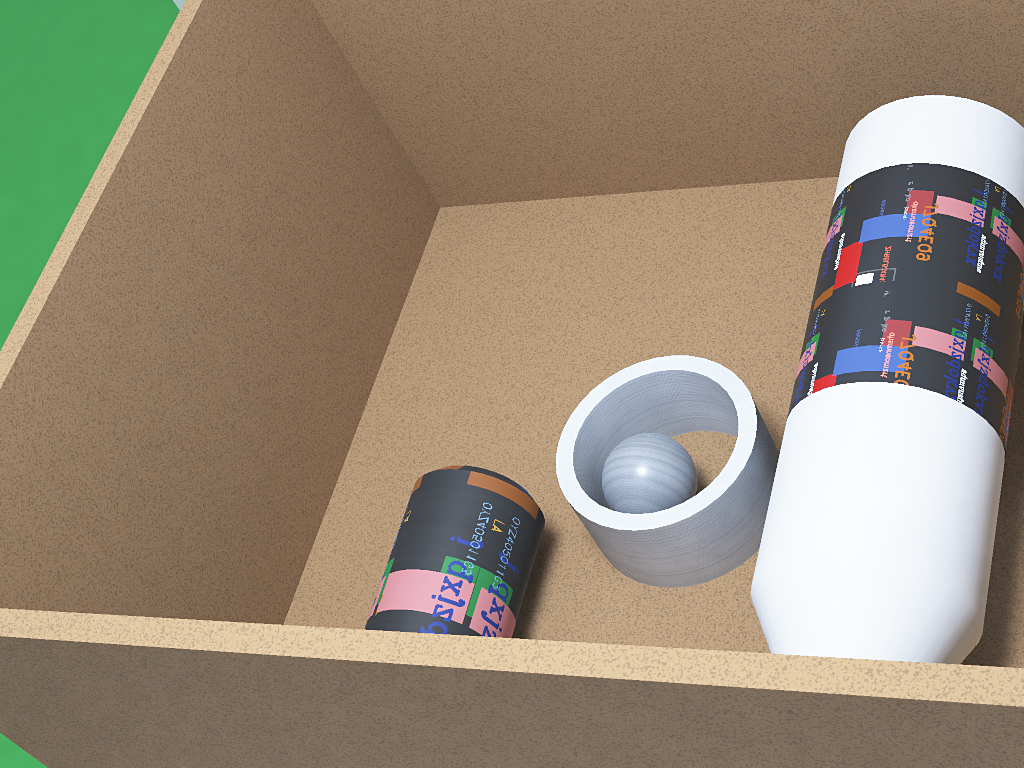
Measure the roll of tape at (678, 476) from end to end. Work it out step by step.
Actual size ~ 10.3 cm
Endpoints: (611, 376), (738, 566)
Size in the image = sqrt((738 - 611)**2 + (566 - 376)**2) = 229 px
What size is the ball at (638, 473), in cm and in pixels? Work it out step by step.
Actual size ~ 4.1 cm
Endpoints: (602, 473), (696, 473)
Size in the image = 696 - 602 = 94 px
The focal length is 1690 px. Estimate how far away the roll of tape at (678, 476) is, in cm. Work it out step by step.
Depth = focal length * actual size / size in the image = 1690 * 10.3 / 229 = 76.0 cm
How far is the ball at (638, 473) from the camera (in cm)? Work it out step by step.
Depth = focal length * actual size / size in the image = 1690 * 4.1 / 94 = 73.7 cm
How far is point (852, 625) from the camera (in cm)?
60.9
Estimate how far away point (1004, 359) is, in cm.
67.8
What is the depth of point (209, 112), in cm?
77.4
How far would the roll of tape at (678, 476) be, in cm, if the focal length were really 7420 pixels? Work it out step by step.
Depth = focal length * actual size / size in the image = 7420 * 10.3 / 229 = 333.7 cm
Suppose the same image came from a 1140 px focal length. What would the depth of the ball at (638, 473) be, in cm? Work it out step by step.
Depth = focal length * actual size / size in the image = 1140 * 4.1 / 94 = 49.7 cm
